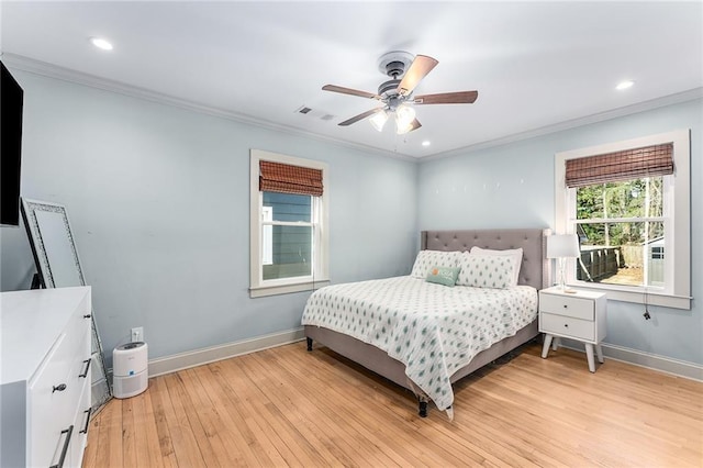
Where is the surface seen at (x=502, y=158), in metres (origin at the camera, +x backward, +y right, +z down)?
(-4.09, 2.05, -1.02)

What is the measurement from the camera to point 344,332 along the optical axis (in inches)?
112

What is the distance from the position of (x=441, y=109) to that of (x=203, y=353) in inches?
136

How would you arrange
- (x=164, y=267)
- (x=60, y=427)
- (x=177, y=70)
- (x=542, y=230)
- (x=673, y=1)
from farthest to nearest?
(x=542, y=230) → (x=164, y=267) → (x=177, y=70) → (x=673, y=1) → (x=60, y=427)

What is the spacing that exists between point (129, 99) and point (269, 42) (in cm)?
159

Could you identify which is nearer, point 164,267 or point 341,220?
point 164,267

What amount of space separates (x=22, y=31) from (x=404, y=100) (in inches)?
101

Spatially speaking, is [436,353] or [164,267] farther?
[164,267]

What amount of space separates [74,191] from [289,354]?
246 centimetres

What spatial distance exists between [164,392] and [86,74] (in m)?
2.70

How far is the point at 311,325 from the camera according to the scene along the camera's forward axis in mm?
3352

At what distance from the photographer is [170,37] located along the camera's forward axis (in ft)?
6.60

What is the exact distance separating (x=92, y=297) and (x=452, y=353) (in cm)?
296

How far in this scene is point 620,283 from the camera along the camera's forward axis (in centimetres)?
323

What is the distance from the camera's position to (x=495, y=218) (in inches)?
163

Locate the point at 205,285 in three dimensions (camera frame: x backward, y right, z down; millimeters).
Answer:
(-3086, -1488, 522)

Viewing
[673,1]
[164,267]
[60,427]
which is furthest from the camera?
[164,267]

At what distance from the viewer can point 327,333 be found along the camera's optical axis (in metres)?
3.12

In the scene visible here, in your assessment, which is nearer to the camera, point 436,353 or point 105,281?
point 436,353

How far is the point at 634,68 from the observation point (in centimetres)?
236

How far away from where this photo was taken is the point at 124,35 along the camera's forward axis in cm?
199

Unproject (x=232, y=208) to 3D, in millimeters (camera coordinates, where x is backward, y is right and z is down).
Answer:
(-3266, -1289, -279)

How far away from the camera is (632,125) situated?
3074 millimetres
